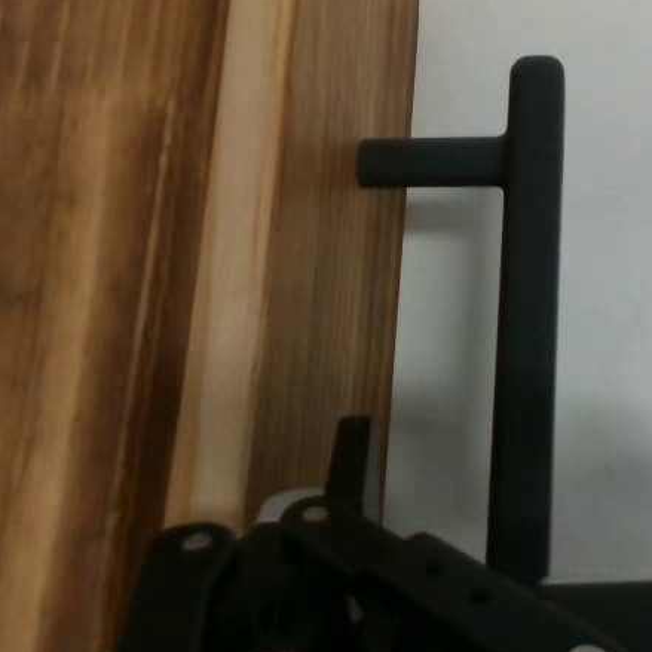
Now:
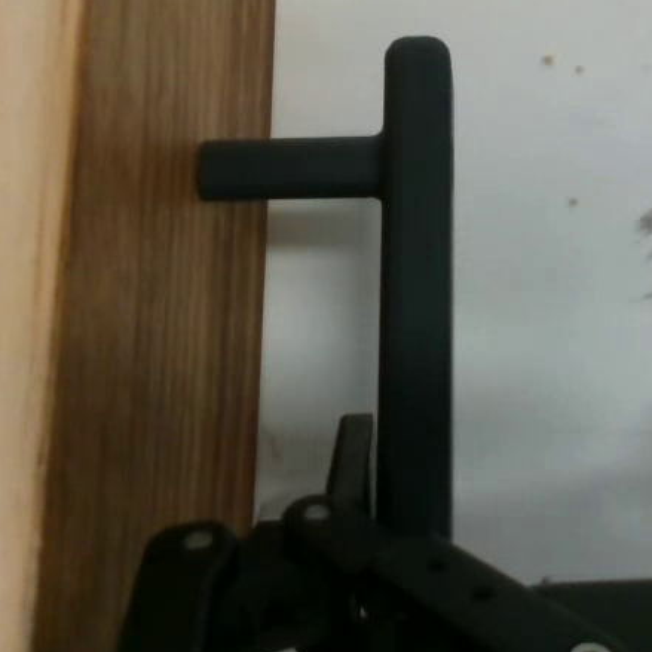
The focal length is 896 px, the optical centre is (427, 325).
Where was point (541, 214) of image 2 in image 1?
out of view
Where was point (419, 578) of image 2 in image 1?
on the gripper
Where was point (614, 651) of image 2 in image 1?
on the gripper
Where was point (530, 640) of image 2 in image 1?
on the gripper
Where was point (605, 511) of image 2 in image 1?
out of view
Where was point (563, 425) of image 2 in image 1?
out of view
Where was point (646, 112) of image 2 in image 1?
out of view
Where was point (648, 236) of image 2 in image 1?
out of view
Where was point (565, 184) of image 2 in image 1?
out of view
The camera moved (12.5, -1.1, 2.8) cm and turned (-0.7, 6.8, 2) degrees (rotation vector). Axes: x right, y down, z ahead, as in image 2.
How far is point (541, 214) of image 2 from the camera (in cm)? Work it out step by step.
Match in image 1: out of view, so can't triangulate
Depth by eye ~ 24.2 cm
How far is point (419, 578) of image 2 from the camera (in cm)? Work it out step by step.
Match in image 1: it moves with the camera, so can't triangulate
Depth by eye ~ 11.1 cm
